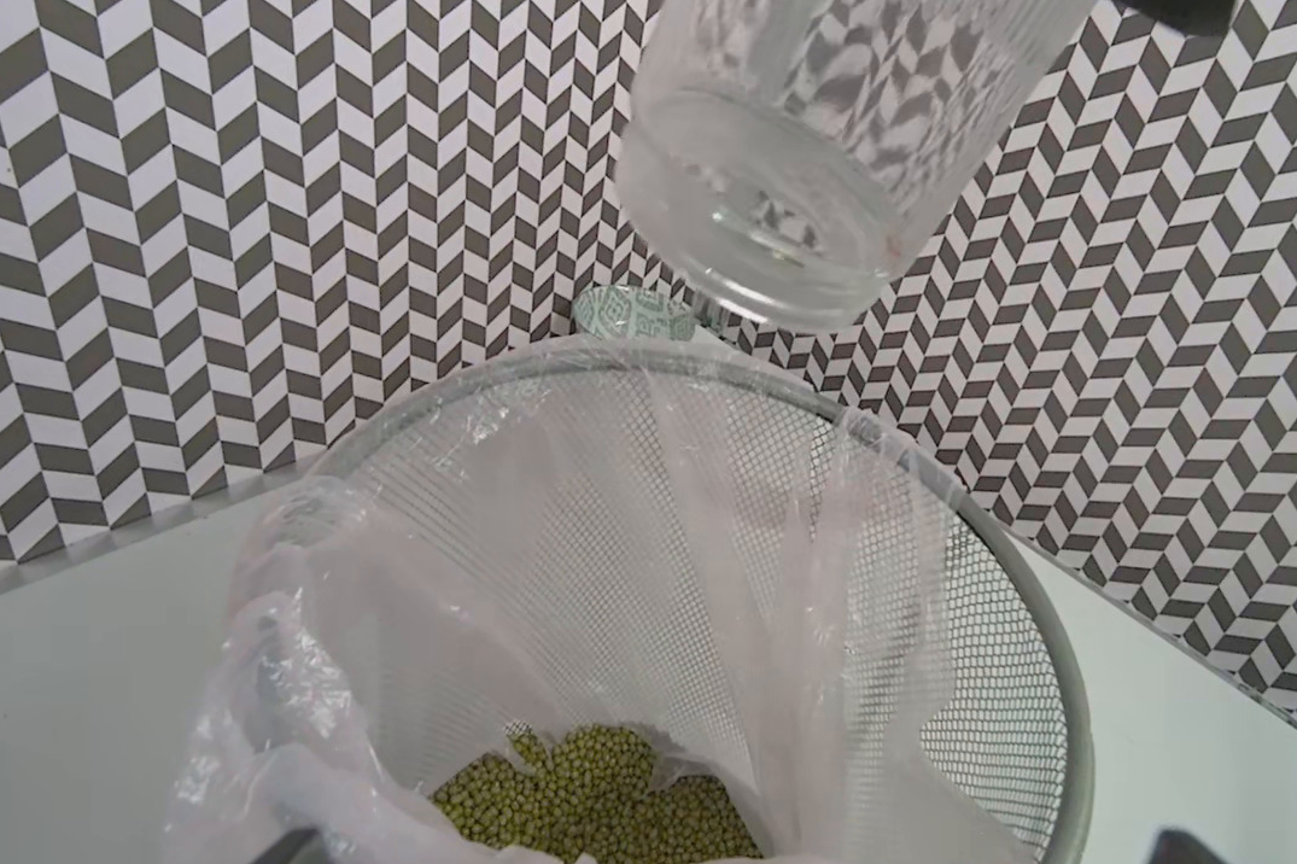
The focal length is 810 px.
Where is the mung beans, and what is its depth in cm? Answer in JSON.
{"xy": [595, 799], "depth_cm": 38.5}
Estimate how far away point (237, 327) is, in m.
0.52
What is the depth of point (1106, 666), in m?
0.63
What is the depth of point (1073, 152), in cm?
64.4
